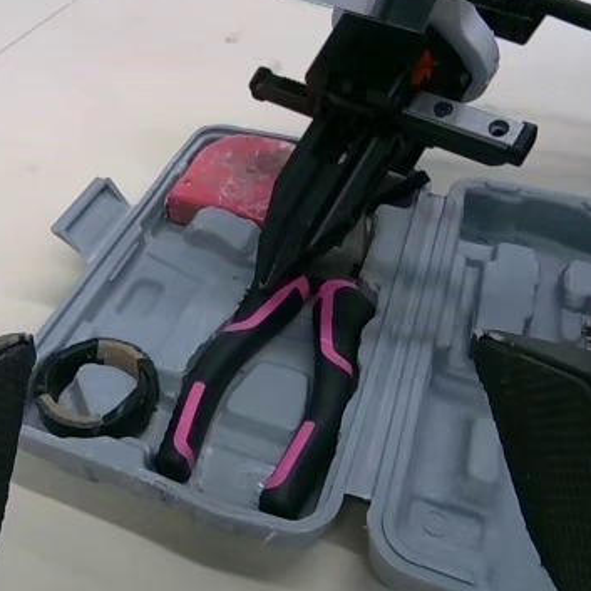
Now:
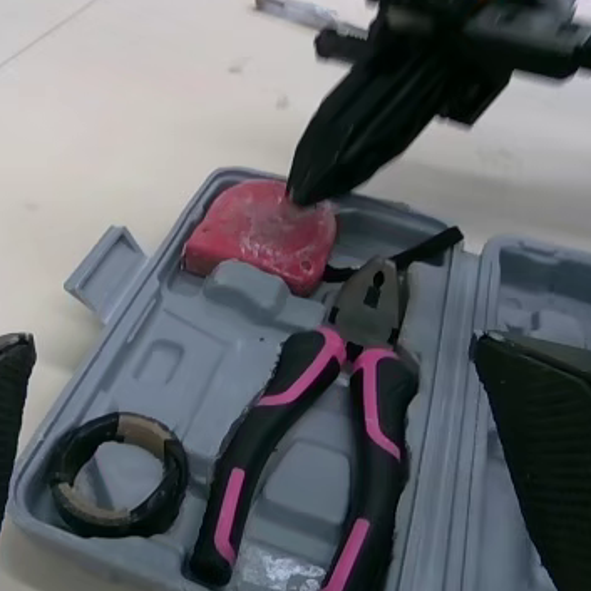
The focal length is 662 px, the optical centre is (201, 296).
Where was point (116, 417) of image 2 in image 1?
[95, 342]
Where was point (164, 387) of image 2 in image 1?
[142, 318]
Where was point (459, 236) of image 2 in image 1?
[426, 180]
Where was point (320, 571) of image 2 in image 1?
[271, 468]
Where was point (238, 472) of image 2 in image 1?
[199, 385]
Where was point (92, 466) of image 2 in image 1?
[74, 384]
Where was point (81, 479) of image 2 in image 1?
[64, 396]
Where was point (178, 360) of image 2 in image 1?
[157, 296]
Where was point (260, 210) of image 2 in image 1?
[238, 162]
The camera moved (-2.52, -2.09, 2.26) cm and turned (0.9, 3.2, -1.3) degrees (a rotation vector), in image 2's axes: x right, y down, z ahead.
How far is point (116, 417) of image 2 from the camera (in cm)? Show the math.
Same point in image 1: (95, 342)
Lens distortion: small
Without the rotation = (95, 342) rotated by (-0.9, -3.2, 1.3) degrees = (55, 350)
Parallax in y = 350 - 417 = -67 px
Pixels from centre = 350 - 296 = 54 px
Depth = (focal length * move down - pixels from centre * move ahead) / parallax = (662 * (-2.09) - 54 * 2.26) / (-67) = (-1383.58 - 122.04) / (-67) = -1505.62 / (-67) = 22.5 cm
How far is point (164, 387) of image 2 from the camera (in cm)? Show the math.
Same point in image 1: (142, 318)
Lens distortion: small
Without the rotation = (142, 318) rotated by (-0.9, -3.2, 1.3) degrees = (104, 327)
Parallax in x = 104 - 164 = -60 px
Pixels from centre = 104 - 201 = -97 px
Depth = (focal length * move right - pixels from centre * move ahead) / parallax = (662 * (-2.52) - (-97) * 2.26) / (-60) = (-1668.24 - (-219.22)) / (-60) = -1449.02 / (-60) = 24.2 cm
